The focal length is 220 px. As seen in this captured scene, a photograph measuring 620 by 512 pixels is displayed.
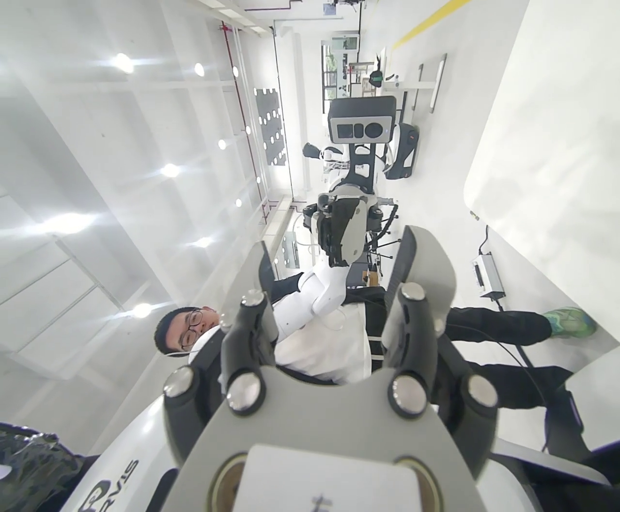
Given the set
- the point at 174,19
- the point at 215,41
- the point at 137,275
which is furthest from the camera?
the point at 215,41

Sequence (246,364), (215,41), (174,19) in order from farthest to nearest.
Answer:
(215,41), (174,19), (246,364)

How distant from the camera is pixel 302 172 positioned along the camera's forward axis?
689.2 centimetres

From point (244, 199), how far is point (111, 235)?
306.8 centimetres

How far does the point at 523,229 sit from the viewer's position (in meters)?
0.363

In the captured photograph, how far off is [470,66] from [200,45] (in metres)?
5.532

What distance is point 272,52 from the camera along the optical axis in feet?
19.442

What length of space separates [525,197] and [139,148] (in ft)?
15.325

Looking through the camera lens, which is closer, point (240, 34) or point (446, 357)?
point (446, 357)

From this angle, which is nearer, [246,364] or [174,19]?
[246,364]

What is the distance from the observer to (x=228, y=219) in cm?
516.5

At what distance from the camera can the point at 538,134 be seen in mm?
343

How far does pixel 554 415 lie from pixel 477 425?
37.35 inches

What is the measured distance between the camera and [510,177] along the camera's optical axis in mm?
398

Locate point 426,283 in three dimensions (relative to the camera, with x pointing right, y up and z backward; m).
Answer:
(0.040, -0.018, -0.087)

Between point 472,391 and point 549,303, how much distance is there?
1.394 meters

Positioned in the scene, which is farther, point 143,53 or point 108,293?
point 143,53

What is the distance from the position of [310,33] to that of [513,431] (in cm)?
800.0

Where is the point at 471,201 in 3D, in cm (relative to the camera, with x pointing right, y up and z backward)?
(33.8, 9.0, -51.0)

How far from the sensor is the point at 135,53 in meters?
3.385

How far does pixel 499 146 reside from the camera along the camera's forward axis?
429mm

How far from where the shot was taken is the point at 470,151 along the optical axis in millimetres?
1668

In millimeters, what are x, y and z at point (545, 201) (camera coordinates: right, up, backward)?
(329, 58, -328)
